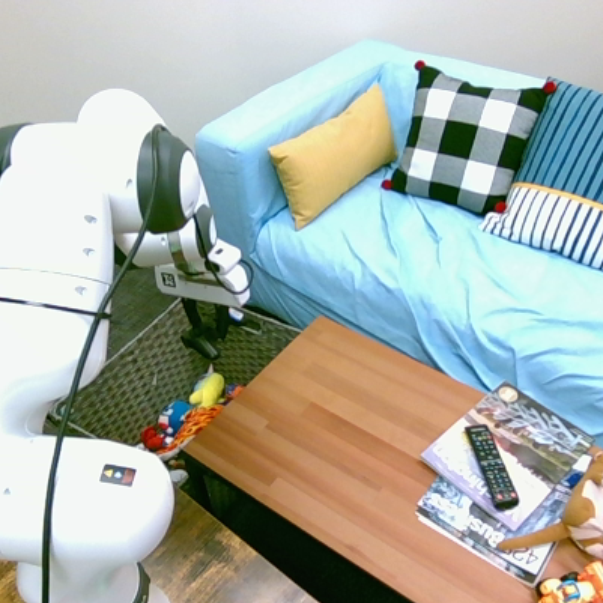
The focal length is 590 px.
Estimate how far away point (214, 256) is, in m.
1.084
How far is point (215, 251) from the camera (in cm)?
109.3
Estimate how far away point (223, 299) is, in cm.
114.0
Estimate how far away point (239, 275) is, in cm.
111.2
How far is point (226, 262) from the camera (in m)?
1.080
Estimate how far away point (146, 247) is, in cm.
96.5
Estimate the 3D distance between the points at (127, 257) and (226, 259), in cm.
18.7
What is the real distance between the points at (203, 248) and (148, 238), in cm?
9.0
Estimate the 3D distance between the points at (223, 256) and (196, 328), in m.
0.207
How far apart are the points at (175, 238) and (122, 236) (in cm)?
8.7
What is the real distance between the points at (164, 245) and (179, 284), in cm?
20.6
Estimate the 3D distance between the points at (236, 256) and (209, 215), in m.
0.131
